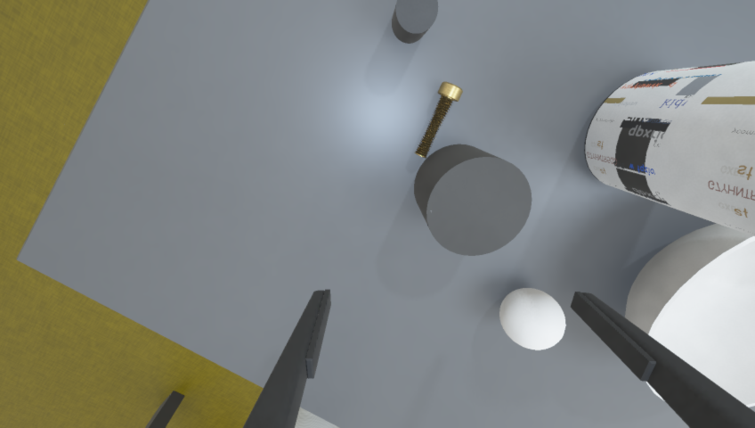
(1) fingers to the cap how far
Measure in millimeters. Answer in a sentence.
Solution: The cap lies roughly 123 mm from the fingertips.
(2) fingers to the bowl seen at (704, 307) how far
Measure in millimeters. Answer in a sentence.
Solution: The bowl lies roughly 241 mm from the fingertips.
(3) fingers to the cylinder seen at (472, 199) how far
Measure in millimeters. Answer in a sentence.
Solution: The cylinder seen at (472, 199) lies roughly 48 mm from the fingertips.
